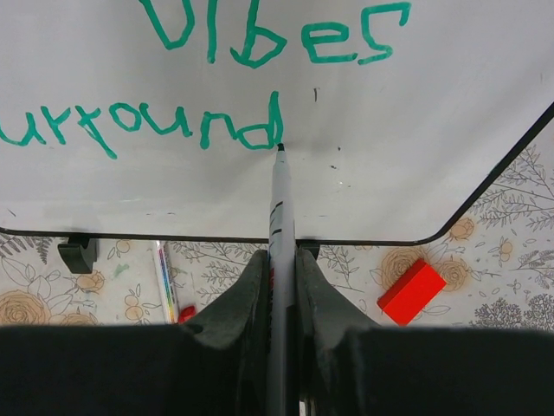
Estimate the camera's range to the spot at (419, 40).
133 mm
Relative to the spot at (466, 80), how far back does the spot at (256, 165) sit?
42 mm
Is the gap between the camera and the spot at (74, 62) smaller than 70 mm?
No
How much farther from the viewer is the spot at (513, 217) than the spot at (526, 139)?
123 mm
